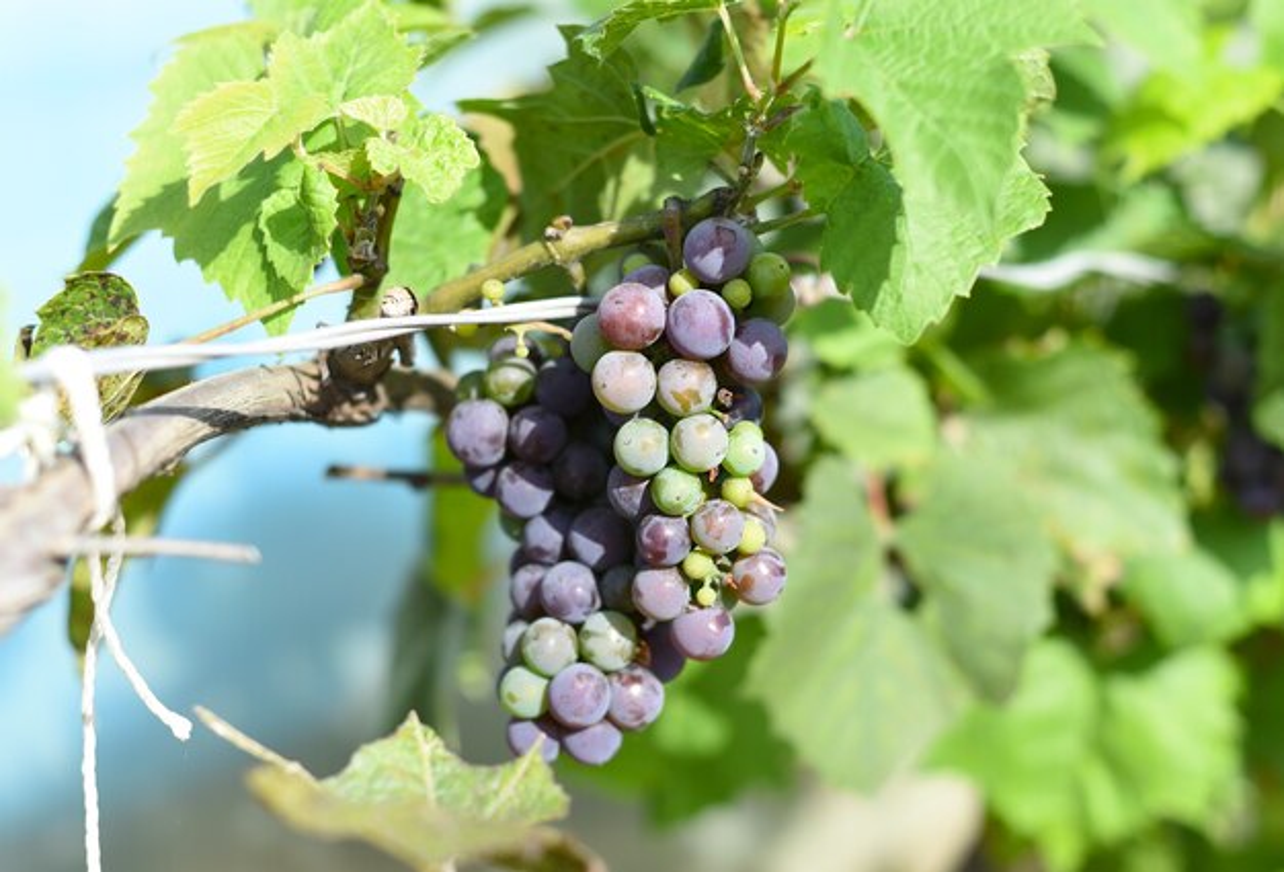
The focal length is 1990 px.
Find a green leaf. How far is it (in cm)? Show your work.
Location: (848, 647)
Edge pixels: (819, 462), (872, 786)
Apparent span = √((872 − 819)² + (786 − 462)²) = 328 px
Physical span ≈ 12.3 cm
Distance = focal length × physical span / apparent span = 1990 × 12.3 / 328 = 74.6 cm
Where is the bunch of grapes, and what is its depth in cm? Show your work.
Location: (630, 489)
Edge pixels: (556, 756), (700, 222)
Apparent span = √((700 − 556)² + (756 − 222)²) = 553 px
Physical span ≈ 14.2 cm
Distance = focal length × physical span / apparent span = 1990 × 14.2 / 553 = 51.1 cm
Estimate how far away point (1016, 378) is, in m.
0.907
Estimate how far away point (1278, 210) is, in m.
1.007
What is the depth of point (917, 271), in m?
0.511
